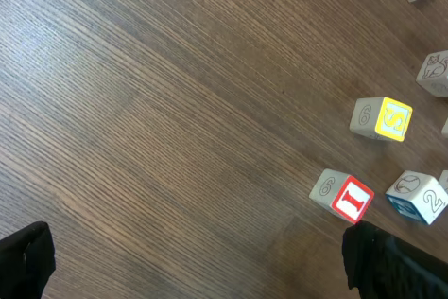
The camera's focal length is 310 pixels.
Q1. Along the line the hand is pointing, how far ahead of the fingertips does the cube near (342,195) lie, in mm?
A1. ~118 mm

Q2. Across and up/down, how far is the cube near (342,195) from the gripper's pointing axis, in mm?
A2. right: 107 mm, then down: 77 mm

